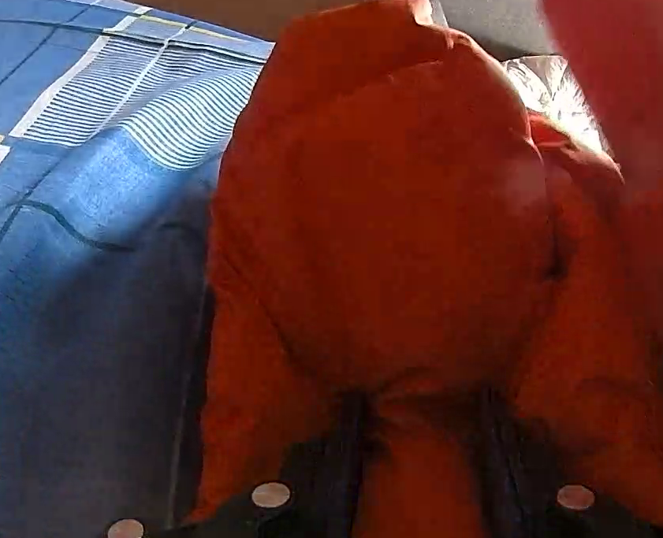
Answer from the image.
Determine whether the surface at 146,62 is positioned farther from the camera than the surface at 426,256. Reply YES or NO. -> YES
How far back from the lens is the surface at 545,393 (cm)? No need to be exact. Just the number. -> 10
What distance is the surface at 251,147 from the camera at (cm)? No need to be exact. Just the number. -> 12
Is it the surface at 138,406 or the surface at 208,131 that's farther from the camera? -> surface at 208,131
